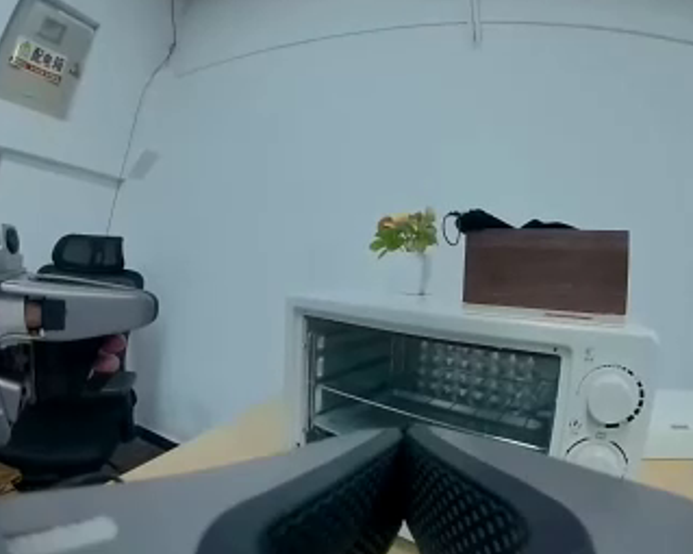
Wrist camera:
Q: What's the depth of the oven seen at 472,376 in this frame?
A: 53.0 cm
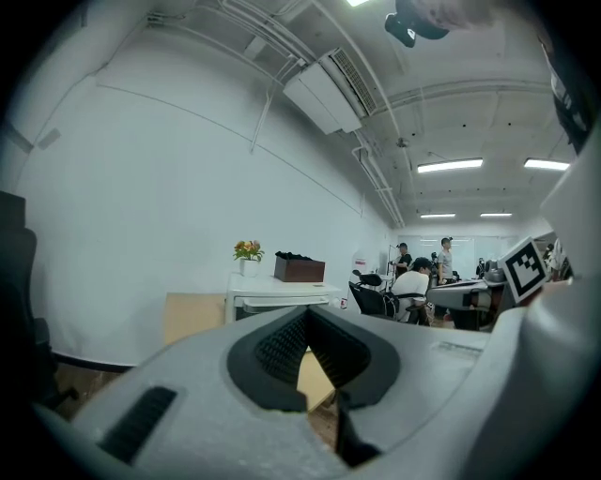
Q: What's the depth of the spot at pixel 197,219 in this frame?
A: 89.9 cm
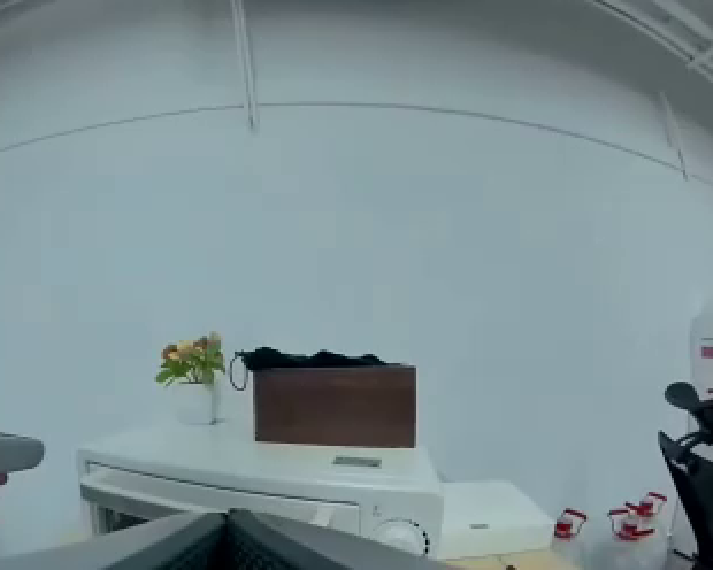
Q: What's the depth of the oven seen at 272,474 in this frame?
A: 29.6 cm
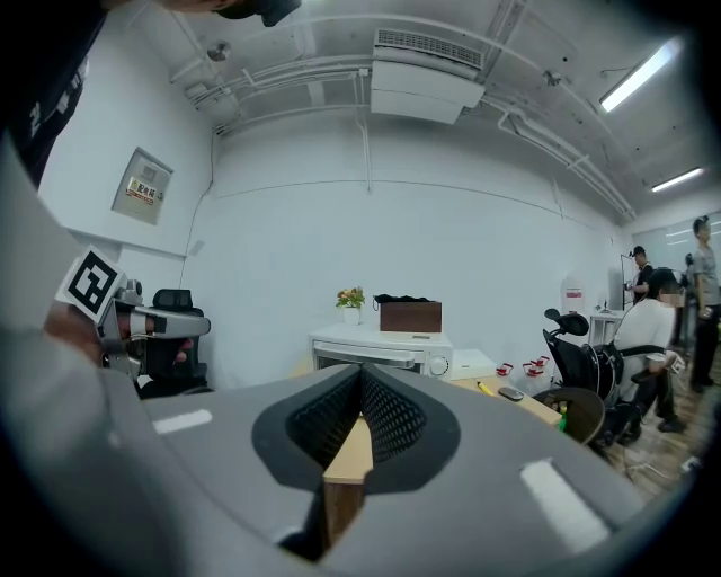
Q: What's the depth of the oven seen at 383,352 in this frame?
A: 43.8 cm
